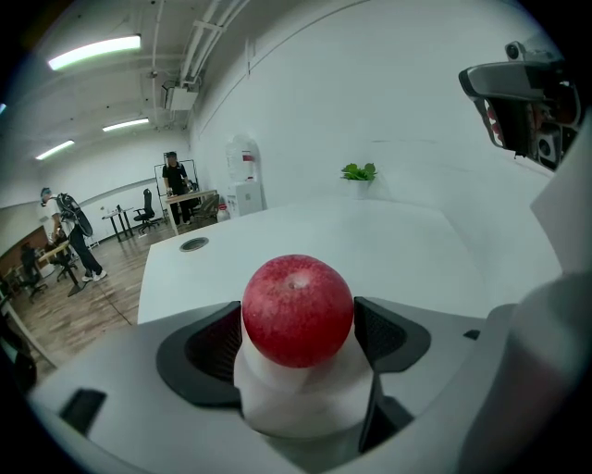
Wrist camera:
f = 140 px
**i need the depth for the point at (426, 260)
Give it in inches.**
7.7 in.

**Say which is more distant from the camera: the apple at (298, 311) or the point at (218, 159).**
The point at (218, 159).

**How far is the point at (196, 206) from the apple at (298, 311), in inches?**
165.1 in.

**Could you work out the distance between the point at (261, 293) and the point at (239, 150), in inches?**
58.4 in.

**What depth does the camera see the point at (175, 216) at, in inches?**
107.4 in.

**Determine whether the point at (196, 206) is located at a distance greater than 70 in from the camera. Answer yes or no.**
Yes.

